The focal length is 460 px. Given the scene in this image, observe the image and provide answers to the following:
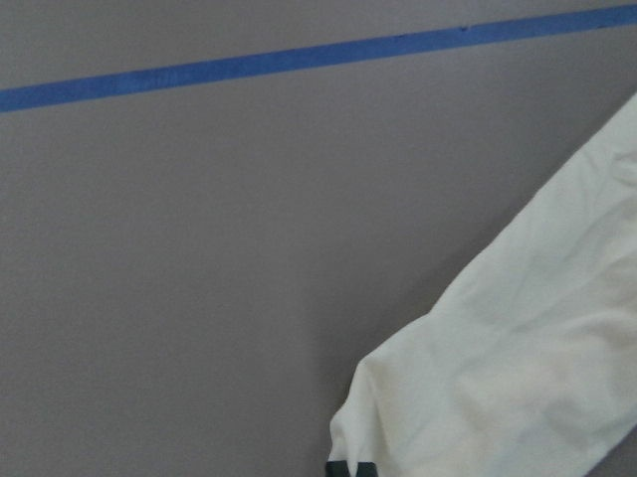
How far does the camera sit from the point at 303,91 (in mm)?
199

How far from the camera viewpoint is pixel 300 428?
0.173m

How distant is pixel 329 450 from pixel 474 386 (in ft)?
0.196

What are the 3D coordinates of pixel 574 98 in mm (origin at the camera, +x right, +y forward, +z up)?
(115, 207, 64)

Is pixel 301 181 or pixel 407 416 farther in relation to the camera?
pixel 301 181

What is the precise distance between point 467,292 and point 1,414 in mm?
179

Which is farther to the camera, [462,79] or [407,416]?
[462,79]

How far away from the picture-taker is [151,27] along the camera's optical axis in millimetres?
200

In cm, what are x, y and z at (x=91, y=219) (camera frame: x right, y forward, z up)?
(-9.0, 18.3, 0.9)

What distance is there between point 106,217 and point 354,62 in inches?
4.87

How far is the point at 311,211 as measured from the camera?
7.47 inches

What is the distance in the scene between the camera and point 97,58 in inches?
7.72

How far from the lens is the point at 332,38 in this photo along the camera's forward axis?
0.205 metres

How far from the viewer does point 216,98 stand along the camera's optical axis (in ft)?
0.644

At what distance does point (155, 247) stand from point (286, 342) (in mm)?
64

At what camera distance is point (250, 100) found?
19.7 cm

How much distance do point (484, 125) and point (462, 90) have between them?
1.9 centimetres

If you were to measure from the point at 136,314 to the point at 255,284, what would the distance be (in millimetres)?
46

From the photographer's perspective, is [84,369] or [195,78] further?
[195,78]

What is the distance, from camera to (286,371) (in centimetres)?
17.7

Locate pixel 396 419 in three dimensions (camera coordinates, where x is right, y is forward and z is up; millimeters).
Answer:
(28, 169, -66)
